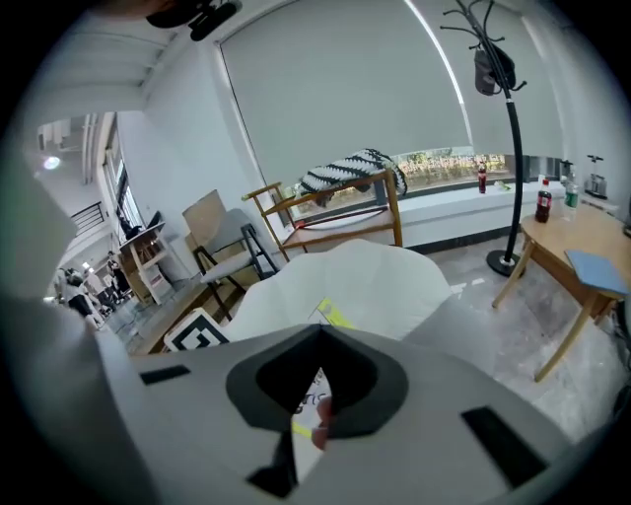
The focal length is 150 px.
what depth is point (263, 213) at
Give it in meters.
0.779 meters
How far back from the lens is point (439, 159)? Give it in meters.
0.926 meters
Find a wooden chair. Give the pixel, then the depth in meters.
(336, 201), 1.338 meters
